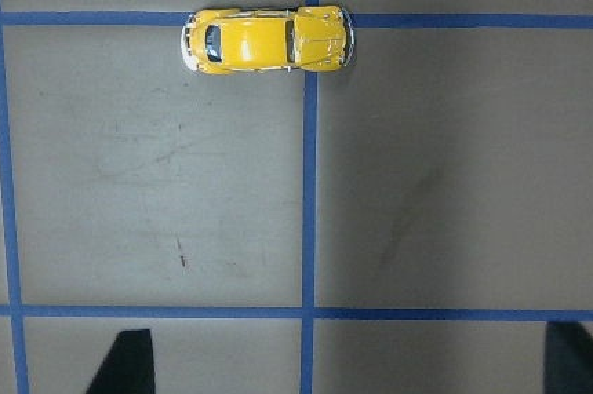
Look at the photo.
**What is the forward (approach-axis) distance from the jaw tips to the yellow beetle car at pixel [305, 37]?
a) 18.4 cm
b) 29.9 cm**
b)

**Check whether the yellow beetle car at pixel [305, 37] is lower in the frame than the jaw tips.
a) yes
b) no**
b)

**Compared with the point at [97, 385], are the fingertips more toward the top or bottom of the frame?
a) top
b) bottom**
a)

